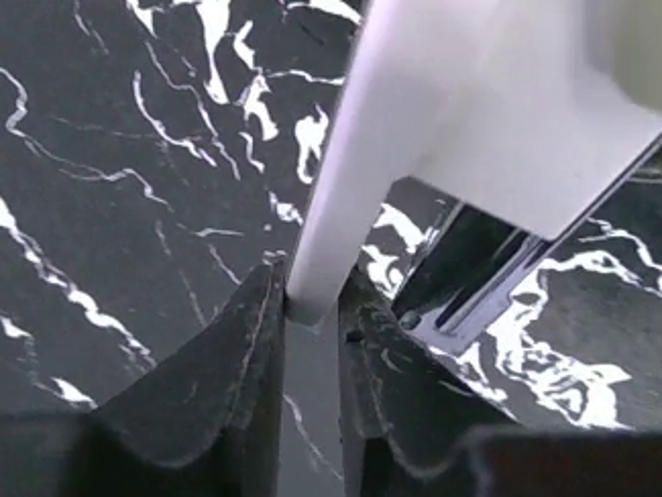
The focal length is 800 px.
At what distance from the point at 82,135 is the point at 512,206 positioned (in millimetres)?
217

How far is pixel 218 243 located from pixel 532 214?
7.32 inches

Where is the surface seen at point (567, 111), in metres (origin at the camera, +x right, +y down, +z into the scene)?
(0.022, -0.013, 0.074)

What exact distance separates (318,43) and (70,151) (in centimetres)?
10.4

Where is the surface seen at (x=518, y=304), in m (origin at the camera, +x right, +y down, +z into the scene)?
(0.054, 0.016, 0.231)

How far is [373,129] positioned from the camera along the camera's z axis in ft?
0.26

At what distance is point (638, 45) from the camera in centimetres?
6.0

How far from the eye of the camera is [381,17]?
67mm

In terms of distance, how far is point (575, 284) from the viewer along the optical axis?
223 mm

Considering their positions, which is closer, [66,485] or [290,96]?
[66,485]

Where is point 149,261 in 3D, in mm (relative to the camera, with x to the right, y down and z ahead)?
(-64, 4, 279)

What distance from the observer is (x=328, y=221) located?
10.3cm

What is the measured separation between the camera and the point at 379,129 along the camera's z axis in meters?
0.08

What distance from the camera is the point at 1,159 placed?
292 mm

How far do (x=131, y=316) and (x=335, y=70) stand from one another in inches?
4.77

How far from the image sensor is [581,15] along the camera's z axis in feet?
0.21

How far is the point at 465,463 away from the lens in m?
0.04

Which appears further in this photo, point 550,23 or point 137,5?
point 137,5

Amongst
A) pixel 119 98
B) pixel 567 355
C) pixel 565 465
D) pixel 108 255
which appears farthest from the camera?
pixel 108 255

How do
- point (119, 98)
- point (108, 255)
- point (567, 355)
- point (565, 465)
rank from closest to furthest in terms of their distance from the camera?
point (565, 465) → point (567, 355) → point (119, 98) → point (108, 255)

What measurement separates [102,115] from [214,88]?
46 millimetres
